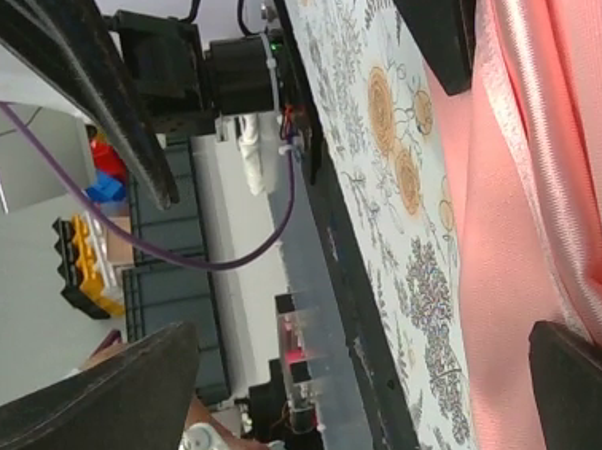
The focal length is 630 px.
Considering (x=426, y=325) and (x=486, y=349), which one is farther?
(x=426, y=325)

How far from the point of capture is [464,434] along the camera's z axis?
23.9 cm

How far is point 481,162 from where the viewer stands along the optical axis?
0.143m

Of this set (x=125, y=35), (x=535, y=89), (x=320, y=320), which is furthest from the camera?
(x=320, y=320)

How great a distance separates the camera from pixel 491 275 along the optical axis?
147 mm

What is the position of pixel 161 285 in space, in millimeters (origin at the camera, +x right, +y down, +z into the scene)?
(-567, 252, 2642)

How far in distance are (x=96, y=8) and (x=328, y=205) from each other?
346mm

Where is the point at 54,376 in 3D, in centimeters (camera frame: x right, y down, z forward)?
(-101.3, 62.9, 267.4)

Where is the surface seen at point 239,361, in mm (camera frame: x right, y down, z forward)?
(-236, 538, 2467)

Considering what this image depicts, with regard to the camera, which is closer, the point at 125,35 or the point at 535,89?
the point at 535,89

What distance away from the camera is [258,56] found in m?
0.509

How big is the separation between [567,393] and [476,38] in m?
0.085

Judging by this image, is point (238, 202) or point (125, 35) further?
point (238, 202)

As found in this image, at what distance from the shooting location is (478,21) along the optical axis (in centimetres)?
14.6

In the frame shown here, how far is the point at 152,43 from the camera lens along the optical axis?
18.83 inches

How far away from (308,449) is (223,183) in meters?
1.904

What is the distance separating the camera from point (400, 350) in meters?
0.316

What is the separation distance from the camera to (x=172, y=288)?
8.633 ft

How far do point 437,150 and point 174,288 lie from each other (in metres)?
2.495

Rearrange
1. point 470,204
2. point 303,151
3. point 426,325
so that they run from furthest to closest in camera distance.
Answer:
point 303,151
point 426,325
point 470,204

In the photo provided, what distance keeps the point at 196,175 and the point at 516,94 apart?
110.78 inches

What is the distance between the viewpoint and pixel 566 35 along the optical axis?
112 mm

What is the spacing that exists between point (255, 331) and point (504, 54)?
96.31 inches
